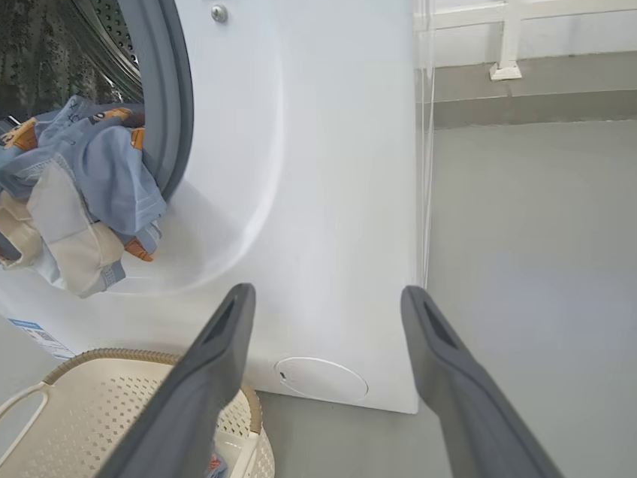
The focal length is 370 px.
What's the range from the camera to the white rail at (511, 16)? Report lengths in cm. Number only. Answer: 80.0
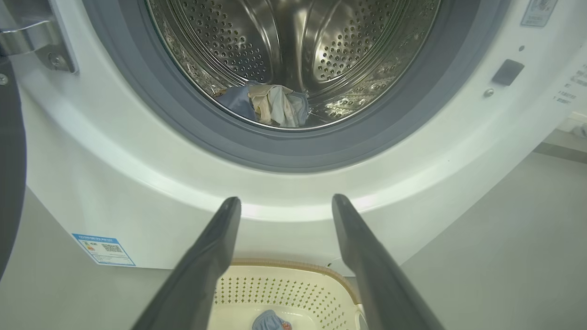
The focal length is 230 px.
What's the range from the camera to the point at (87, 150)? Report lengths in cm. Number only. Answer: 22.1
